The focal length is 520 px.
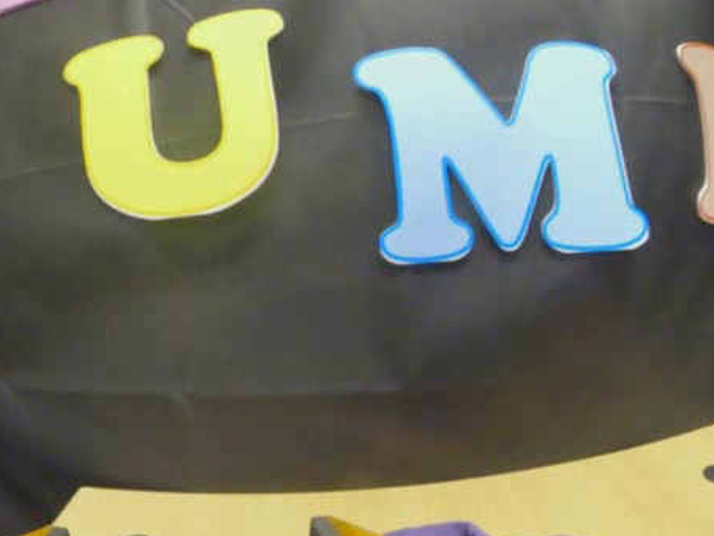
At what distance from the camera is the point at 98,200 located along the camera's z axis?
28.28 inches

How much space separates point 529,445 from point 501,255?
13.93 inches

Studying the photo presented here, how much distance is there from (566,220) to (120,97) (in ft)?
2.393

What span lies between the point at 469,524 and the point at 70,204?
0.816 m

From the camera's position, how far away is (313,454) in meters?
0.738

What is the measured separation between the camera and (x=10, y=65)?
723 mm

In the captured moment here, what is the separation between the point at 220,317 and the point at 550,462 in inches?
24.62

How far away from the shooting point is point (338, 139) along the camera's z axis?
2.348 feet

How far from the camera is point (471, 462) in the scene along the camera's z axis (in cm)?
75.6

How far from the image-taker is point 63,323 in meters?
0.717

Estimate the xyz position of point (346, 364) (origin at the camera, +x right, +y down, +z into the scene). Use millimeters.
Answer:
(-11, 159, 731)

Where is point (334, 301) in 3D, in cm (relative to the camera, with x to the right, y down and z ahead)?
(-3.2, 5.4, 72.8)

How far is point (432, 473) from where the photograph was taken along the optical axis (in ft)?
2.474

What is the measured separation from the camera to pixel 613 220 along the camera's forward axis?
2.389 ft

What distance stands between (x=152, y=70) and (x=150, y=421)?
2.173 ft

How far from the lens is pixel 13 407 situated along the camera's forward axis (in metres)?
0.717

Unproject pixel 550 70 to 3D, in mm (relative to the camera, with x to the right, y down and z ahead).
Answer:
(329, -343, 703)

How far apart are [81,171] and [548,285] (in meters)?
0.767
